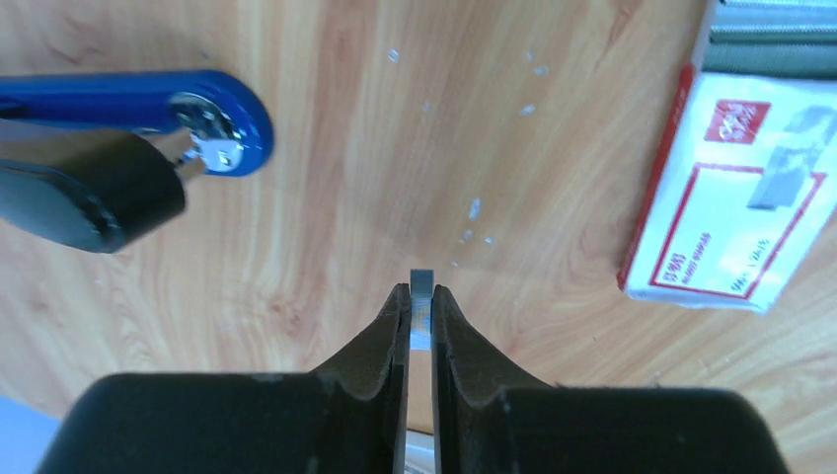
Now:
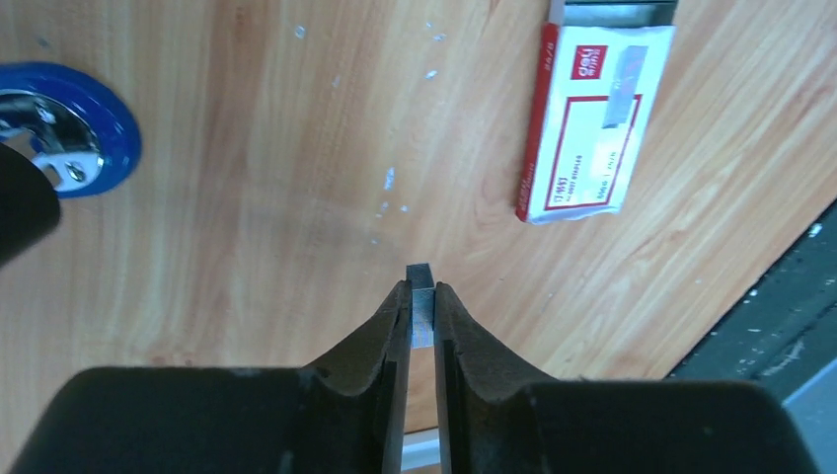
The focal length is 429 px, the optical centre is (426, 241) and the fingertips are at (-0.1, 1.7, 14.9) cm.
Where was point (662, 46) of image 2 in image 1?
out of view
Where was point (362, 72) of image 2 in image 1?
[453, 100]
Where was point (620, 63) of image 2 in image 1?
[791, 128]
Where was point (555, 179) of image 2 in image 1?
[668, 253]
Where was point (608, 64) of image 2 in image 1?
[769, 128]
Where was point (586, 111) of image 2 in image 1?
[724, 182]
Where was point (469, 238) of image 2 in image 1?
[559, 286]
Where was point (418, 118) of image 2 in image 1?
[509, 154]
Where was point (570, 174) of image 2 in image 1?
[690, 252]
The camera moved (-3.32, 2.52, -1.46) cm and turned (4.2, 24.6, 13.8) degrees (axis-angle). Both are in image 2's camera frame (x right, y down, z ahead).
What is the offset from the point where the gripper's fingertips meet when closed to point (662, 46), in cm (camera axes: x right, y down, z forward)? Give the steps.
Match in image 1: out of view, so can't triangulate
Depth ~ 13.1 cm
Right of the camera = (x - centre x) * depth / focal length = (662 - 426) * 13.1 / 429 = 7.2 cm
Down from the camera = (y - centre y) * depth / focal length = (46 - 241) * 13.1 / 429 = -6.0 cm
Offset = (right, down, depth) - fingertips = (7.2, -6.0, 13.1) - (-0.1, 1.7, 14.9) = (7.3, -7.7, -1.8) cm
Between the fingers? no
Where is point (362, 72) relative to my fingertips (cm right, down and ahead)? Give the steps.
Match in image 1: (453, 100)
Lens distortion: small
With the camera's turn undone = (453, 100) rotated by (-4.2, -24.6, -13.8) degrees = (230, 145)
Disparity in x = 230 - 362 = -132 px
Pixels from centre = 230 - 426 = -196 px
Depth = (focal length * move right - pixels from centre * move ahead) / disparity = (429 * (-3.32) - (-196) * (-1.46)) / (-132) = (-1424.28 - 286.16) / (-132) = -1710.44 / (-132) = 13.0 cm
Right of the camera = (x - centre x) * depth / focal length = (362 - 426) * 13.0 / 429 = -1.9 cm
Down from the camera = (y - centre y) * depth / focal length = (72 - 241) * 13.0 / 429 = -5.1 cm
Offset = (right, down, depth) - fingertips = (-1.9, -5.1, 13.0) - (-0.1, 1.7, 14.9) = (-1.8, -6.8, -1.9) cm
Between the fingers? no
